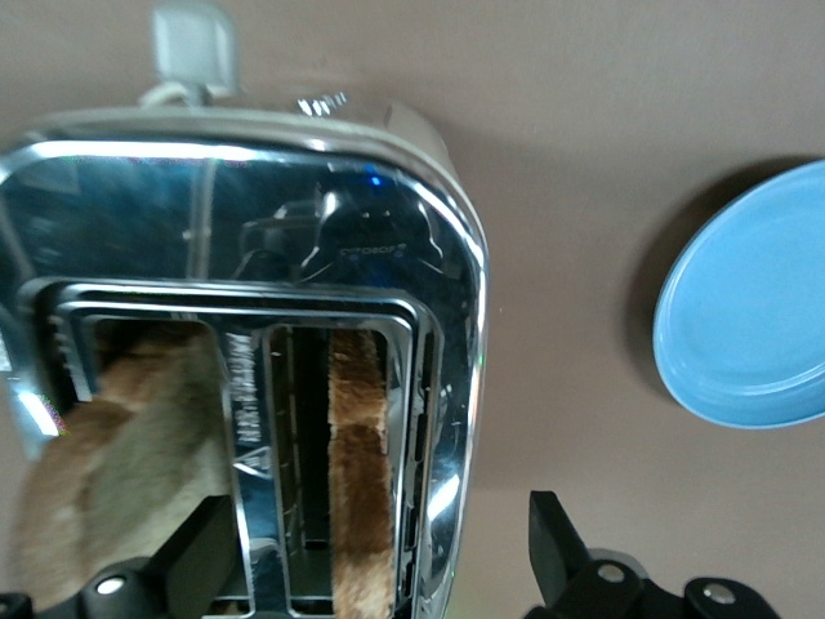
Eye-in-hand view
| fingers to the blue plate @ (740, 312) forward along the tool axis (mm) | 190 |
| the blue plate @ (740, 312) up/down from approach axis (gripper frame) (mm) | up 48 |
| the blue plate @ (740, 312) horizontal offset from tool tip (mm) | right 238 |
